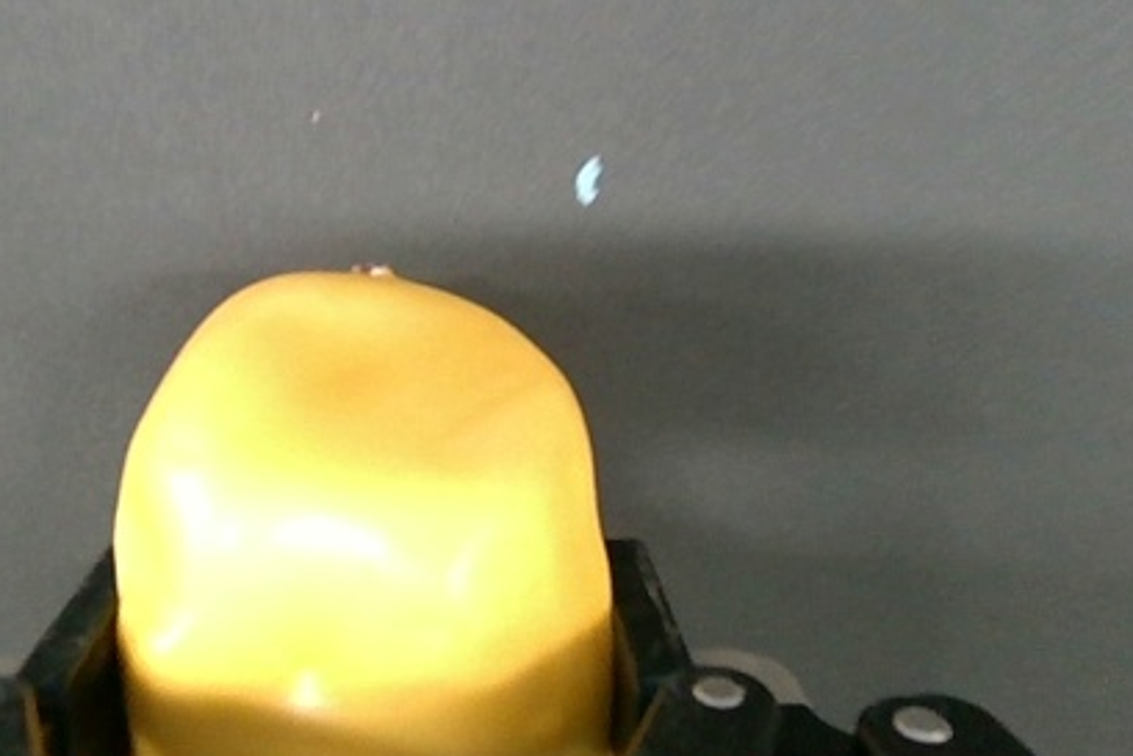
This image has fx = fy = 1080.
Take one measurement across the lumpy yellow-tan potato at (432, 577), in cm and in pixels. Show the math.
True size ≈ 6.0 cm
Opposite edges: (117, 577), (608, 577)
Size in the image = 608 − 117 = 491 px
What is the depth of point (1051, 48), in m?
0.162
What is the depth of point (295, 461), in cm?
12.4
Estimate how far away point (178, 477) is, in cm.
12.6
